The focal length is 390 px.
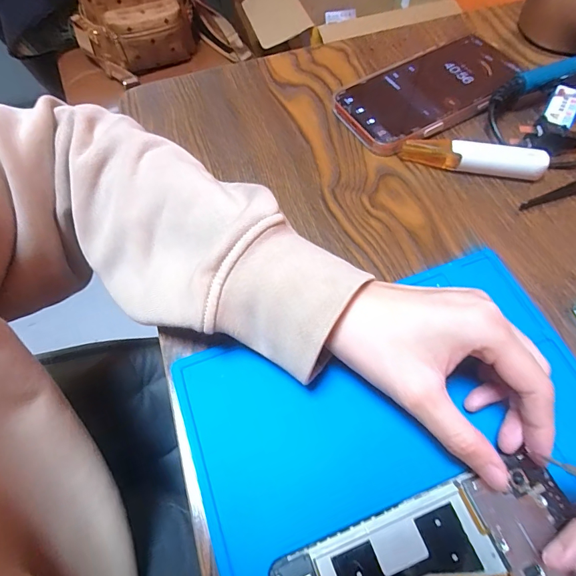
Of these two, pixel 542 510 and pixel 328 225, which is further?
pixel 328 225

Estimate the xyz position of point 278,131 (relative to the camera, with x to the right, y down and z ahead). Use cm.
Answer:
(-0.8, -13.4, 33.2)

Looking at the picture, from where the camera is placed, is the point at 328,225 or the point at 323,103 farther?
the point at 323,103

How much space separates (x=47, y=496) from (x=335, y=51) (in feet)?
1.481

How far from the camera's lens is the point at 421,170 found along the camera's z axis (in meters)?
0.310

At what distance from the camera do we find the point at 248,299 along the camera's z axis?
204 mm

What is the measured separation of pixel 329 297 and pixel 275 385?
7.4cm

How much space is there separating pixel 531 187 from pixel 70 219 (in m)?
0.338

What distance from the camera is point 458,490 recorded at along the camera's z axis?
0.648 feet

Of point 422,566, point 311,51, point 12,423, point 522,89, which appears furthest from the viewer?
point 311,51

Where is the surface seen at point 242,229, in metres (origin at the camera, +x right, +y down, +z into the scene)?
(-0.024, -0.031, 0.205)

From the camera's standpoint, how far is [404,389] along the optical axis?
18.7 centimetres

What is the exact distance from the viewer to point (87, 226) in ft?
0.829

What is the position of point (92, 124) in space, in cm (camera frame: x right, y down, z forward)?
(-13.0, -10.9, 25.8)

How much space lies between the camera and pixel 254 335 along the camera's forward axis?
212 millimetres

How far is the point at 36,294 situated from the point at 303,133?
249mm

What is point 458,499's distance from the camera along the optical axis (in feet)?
0.646

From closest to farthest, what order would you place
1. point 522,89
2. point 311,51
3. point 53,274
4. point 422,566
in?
point 422,566, point 53,274, point 522,89, point 311,51

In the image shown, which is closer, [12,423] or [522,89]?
[12,423]

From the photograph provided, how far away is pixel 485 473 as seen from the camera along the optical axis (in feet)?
0.600

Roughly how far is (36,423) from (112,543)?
0.392 feet

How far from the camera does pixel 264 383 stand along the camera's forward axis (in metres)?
0.235

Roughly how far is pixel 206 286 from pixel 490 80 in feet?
1.024
